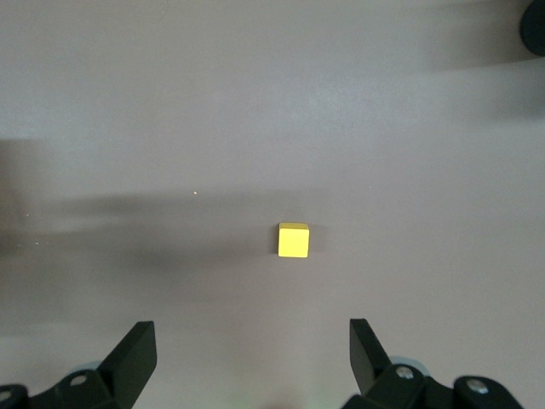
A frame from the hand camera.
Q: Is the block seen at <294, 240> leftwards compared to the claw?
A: No.
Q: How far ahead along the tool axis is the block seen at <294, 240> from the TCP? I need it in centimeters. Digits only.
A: 38
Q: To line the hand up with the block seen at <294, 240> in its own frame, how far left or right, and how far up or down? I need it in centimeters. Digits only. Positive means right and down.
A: 5, 4
